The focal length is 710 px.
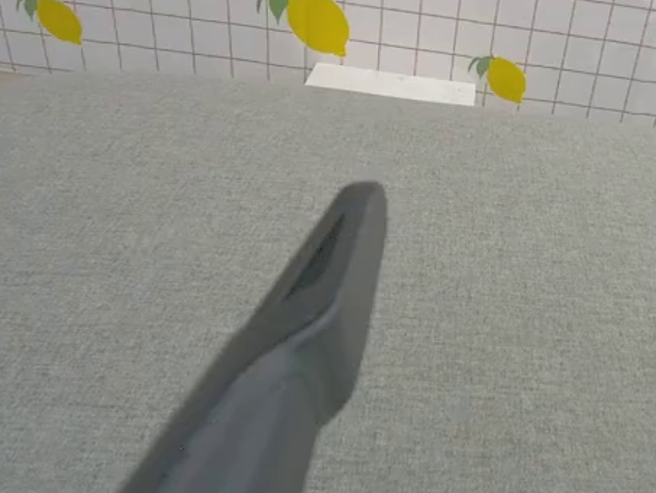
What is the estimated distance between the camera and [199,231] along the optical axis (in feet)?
1.123

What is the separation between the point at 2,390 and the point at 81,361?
2.5 cm

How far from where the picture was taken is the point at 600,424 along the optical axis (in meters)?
0.246

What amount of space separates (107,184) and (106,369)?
0.125 m

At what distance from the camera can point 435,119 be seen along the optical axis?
1.408 feet

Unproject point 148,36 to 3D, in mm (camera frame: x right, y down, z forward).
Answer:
(-238, -285, 1015)

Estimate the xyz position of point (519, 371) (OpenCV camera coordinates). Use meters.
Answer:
(0.071, 0.047, 0.266)

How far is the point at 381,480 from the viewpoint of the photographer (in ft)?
0.780

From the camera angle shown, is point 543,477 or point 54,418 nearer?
point 543,477

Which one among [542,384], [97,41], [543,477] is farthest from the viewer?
[97,41]

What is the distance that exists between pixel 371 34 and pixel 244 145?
23.12 inches

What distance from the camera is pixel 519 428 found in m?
0.247

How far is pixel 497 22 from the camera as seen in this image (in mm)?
891

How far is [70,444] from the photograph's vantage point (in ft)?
0.848

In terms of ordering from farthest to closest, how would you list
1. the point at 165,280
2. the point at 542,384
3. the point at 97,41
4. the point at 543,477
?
1. the point at 97,41
2. the point at 165,280
3. the point at 542,384
4. the point at 543,477

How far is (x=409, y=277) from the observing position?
12.22 inches

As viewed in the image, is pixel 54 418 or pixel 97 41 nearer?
pixel 54 418

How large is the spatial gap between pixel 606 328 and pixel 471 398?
67mm

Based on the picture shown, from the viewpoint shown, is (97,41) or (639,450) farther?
(97,41)

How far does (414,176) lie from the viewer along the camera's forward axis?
0.378 metres

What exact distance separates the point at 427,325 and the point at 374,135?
160 mm

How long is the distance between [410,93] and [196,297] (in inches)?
26.59

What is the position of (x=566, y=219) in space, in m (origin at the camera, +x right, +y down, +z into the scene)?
(0.117, -0.012, 0.341)
